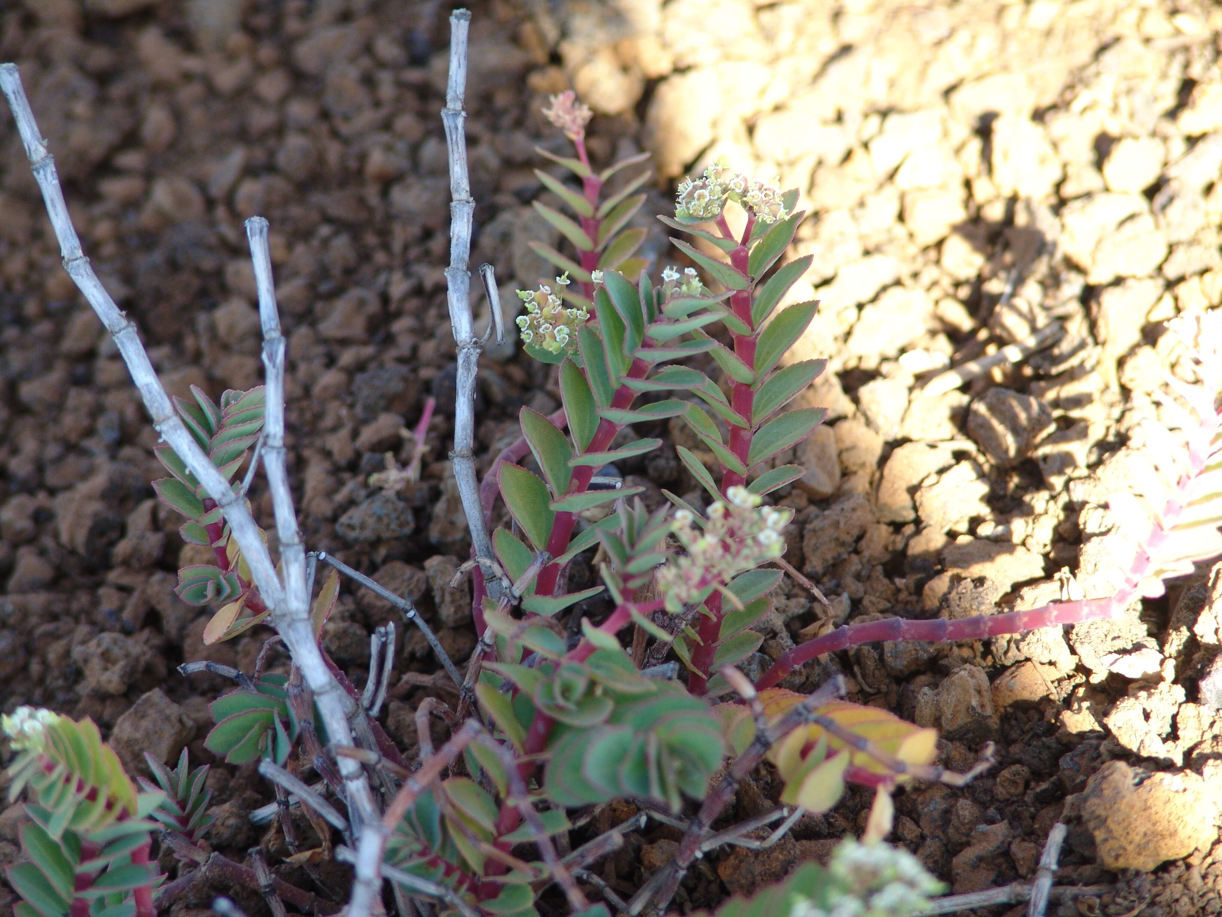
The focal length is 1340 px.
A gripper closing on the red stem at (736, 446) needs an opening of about 0.5 centimetres.
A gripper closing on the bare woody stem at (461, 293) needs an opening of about 0.6 centimetres.
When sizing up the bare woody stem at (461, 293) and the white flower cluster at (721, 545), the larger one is the bare woody stem.
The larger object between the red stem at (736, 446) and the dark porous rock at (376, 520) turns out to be the red stem.
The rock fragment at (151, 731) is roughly 2.1 centimetres across.
